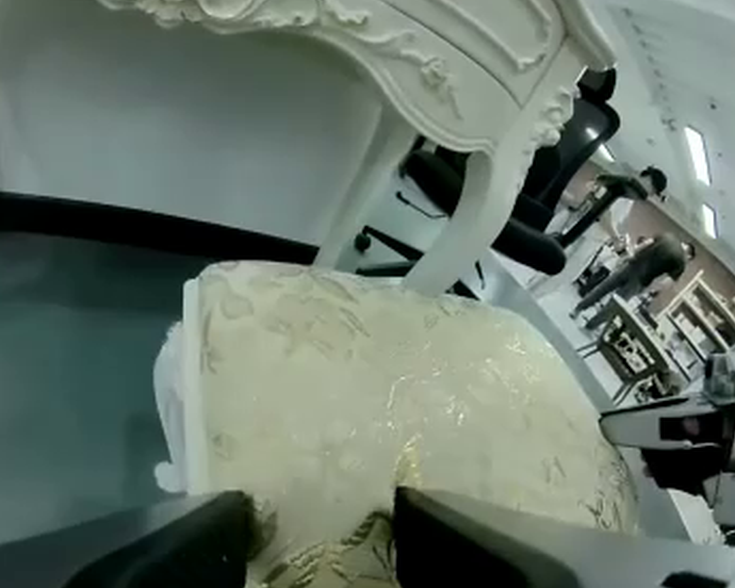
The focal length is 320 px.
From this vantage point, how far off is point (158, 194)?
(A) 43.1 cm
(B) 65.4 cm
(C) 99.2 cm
B
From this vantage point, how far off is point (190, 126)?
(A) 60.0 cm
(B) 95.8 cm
A
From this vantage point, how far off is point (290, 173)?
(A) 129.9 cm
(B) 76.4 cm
B
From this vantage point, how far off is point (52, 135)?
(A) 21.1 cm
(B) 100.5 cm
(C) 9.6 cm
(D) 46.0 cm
D
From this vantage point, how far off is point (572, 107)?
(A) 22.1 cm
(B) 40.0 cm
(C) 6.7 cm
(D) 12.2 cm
B
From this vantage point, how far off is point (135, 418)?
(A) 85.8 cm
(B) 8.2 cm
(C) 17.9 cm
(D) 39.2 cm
D
